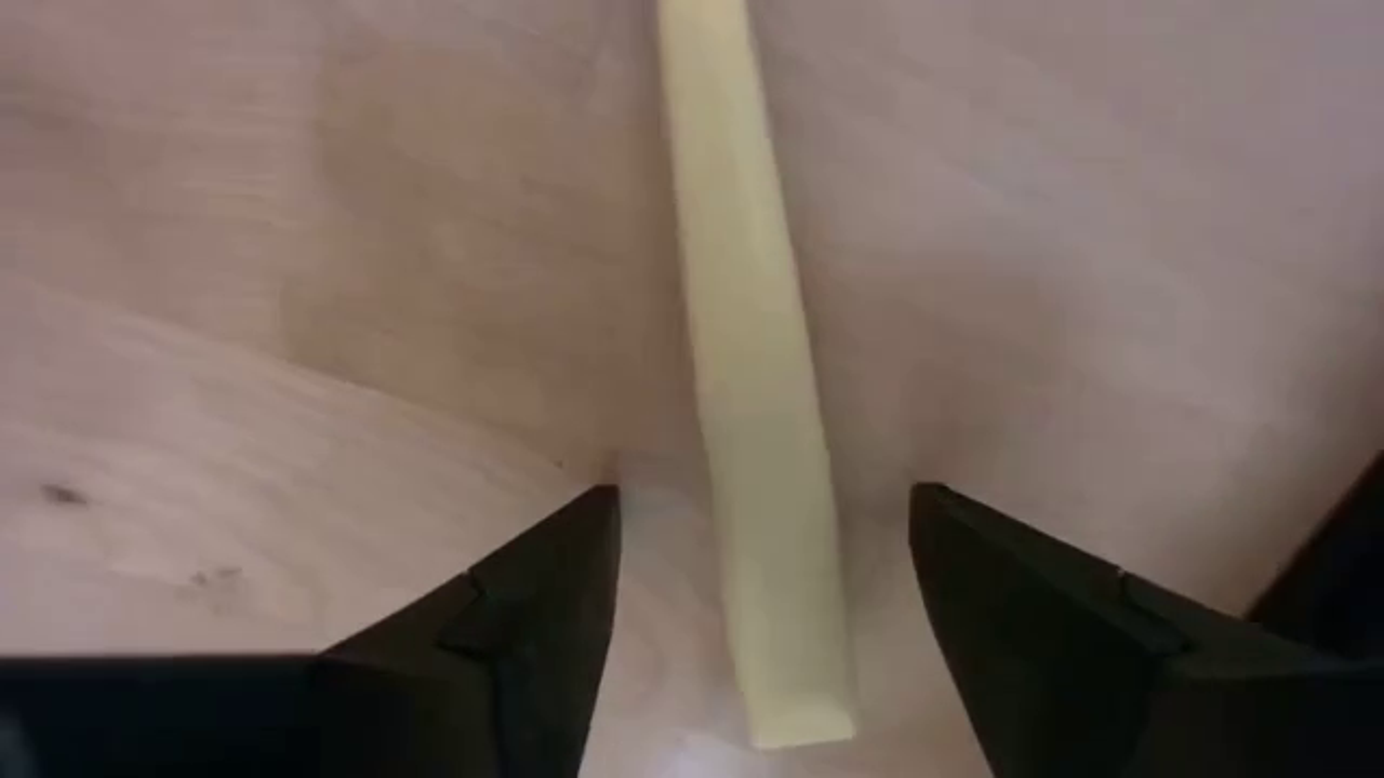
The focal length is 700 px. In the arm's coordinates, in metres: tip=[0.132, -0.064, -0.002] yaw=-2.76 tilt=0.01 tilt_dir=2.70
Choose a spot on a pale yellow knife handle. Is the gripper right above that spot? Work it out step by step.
Pale yellow knife handle: pixel (760, 413)
Going straight down, the gripper lands at: (763, 510)
Offset right in the image ≈ -0.001 m
Offset up in the image ≈ 0.017 m
Image right, in the arm's axes = (cos(yaw), sin(yaw)) = (cos(-2.76), sin(-2.76)) = (-0.928, -0.372)
Image up, in the arm's axes = (-sin(yaw), cos(yaw)) = (0.372, -0.928)
Move = offset right × image right + offset up × image up = -0.001 × (-0.928, -0.372) + 0.017 × (0.372, -0.928) = (0.007, -0.015) m
New position = tip + move = (0.132, -0.064) + (0.007, -0.015) = (0.139, -0.079) m
Distance to move = √(0.007² + (-0.015)²) = 0.017 m
Lined up (within 0.02 m)? 0.017 < 0.02, so yes
